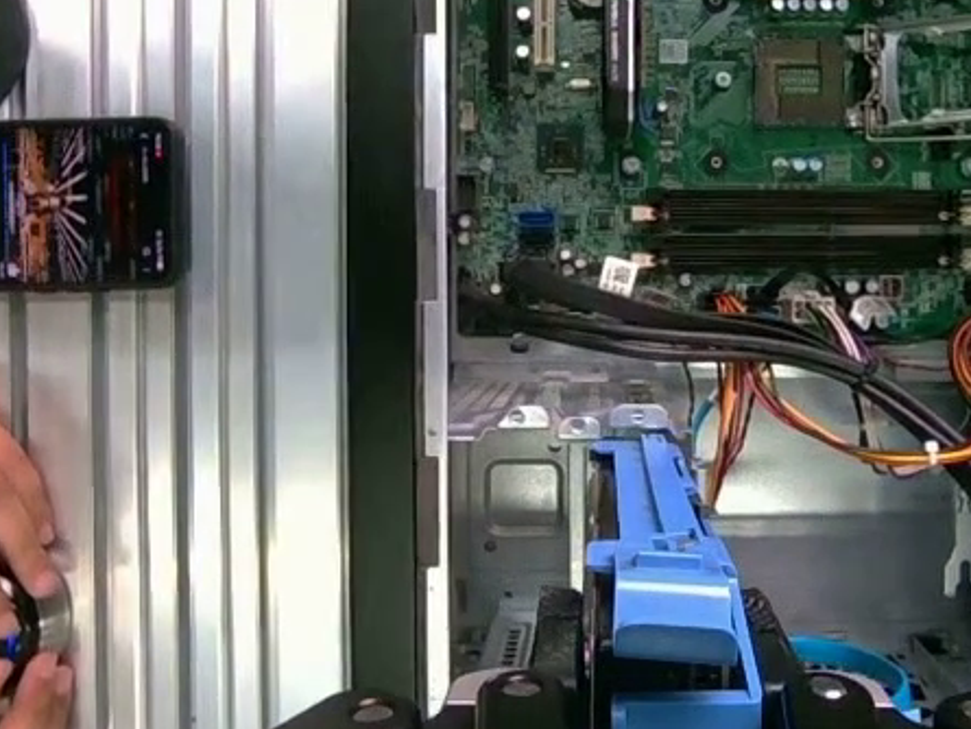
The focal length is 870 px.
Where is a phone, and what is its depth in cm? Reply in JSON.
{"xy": [20, 206], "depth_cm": 39.9}
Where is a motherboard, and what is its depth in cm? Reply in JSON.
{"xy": [723, 20], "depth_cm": 39.7}
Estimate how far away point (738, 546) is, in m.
0.414
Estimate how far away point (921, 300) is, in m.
0.399
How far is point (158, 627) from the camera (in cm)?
41.3
